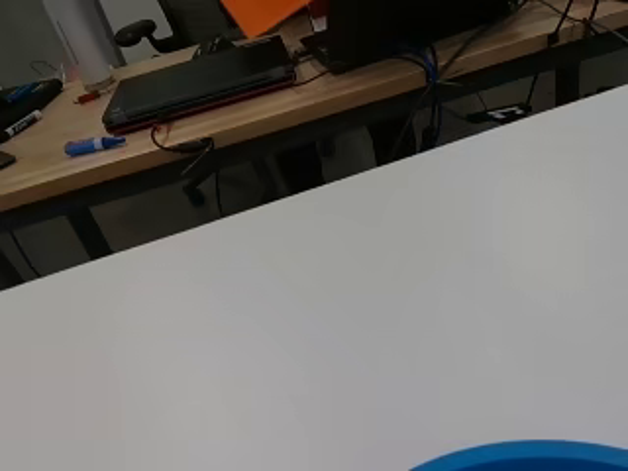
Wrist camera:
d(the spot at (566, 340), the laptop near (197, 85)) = 93 cm
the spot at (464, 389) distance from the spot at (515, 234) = 14 cm
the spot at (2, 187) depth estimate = 104 cm
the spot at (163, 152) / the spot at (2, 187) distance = 29 cm
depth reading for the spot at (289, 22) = 144 cm
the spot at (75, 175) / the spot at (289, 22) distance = 68 cm
